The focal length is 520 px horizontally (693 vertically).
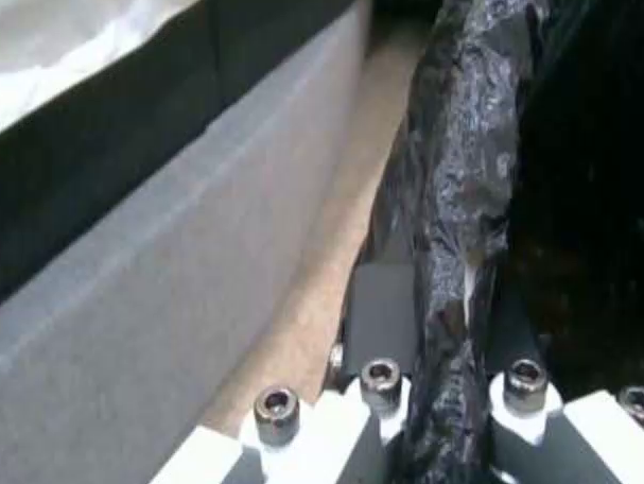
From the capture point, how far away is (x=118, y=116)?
1.288ft

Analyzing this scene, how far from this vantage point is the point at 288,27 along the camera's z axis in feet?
1.98

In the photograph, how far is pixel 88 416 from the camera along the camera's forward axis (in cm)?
38.9

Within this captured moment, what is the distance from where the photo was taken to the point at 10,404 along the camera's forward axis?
1.089 feet

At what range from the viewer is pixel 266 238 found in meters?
0.57

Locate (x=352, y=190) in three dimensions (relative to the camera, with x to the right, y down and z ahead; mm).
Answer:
(49, -59, 790)

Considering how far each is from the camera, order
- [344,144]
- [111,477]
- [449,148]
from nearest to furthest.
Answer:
[449,148] < [111,477] < [344,144]

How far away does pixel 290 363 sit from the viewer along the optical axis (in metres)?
0.56

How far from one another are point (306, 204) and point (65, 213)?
0.34 metres

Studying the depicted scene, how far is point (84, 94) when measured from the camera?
0.36 meters

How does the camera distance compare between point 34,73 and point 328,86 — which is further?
point 328,86

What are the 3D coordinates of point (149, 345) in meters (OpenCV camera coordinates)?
(-0.135, 0.061, 0.428)

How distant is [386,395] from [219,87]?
443 millimetres

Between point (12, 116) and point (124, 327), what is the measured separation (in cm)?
15.0

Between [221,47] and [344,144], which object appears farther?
[344,144]

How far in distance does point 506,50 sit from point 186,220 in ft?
1.20

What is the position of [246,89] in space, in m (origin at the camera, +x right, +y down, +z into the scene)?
(-0.076, -0.118, 0.550)

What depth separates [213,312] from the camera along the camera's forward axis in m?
0.50

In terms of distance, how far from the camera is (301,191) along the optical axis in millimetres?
647

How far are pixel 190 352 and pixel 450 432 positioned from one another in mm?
416

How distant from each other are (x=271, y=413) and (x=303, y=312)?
1.706ft

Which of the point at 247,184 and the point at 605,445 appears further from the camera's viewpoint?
the point at 247,184

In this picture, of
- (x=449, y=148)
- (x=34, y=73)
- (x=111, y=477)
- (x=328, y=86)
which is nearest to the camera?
(x=449, y=148)
